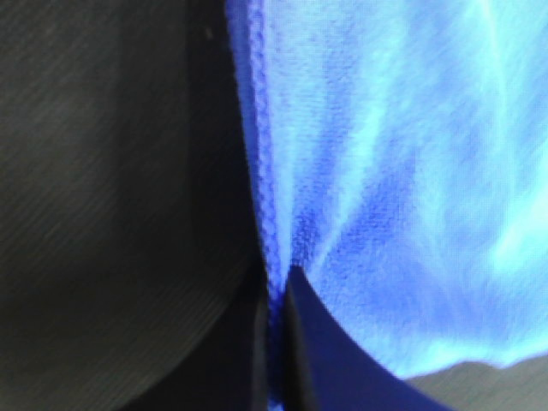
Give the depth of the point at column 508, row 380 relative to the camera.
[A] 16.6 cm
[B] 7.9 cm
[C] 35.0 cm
A
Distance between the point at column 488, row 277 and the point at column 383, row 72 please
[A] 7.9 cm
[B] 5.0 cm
A
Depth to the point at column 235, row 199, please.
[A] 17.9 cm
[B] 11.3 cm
B
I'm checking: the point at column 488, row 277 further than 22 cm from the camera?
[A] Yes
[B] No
B
